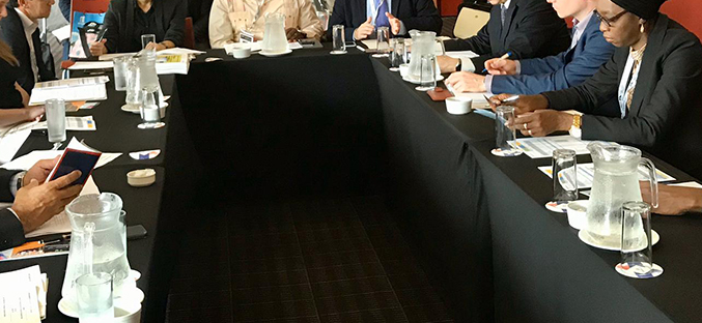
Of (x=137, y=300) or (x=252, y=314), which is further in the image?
(x=252, y=314)

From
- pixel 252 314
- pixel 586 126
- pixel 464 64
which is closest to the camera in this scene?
pixel 586 126

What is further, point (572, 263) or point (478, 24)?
point (478, 24)

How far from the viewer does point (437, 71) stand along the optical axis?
4182mm

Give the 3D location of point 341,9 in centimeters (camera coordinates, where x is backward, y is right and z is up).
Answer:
(-594, -6, 98)

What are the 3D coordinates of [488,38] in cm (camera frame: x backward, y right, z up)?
(-499, 75, 67)

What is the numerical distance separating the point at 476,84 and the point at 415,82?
0.41 m

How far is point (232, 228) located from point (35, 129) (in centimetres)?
148

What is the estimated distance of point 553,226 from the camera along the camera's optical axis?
7.26 ft

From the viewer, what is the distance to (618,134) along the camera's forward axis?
283 cm

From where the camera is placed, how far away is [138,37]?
5632 millimetres

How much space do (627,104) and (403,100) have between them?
1273 millimetres

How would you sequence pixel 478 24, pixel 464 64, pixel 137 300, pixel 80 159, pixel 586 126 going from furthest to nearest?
pixel 478 24 > pixel 464 64 > pixel 586 126 > pixel 80 159 > pixel 137 300

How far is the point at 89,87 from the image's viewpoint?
13.8 ft

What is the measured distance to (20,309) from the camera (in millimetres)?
1809

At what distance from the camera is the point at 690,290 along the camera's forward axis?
1.75 meters

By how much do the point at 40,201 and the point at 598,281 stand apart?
133 cm

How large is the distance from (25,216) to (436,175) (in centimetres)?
178

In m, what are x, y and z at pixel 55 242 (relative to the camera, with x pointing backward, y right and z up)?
(-2.21, -0.70, -0.19)

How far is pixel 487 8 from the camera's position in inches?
257

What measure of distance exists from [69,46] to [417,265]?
3.45 metres

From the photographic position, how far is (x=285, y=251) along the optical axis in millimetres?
4438

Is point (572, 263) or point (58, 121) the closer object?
point (572, 263)
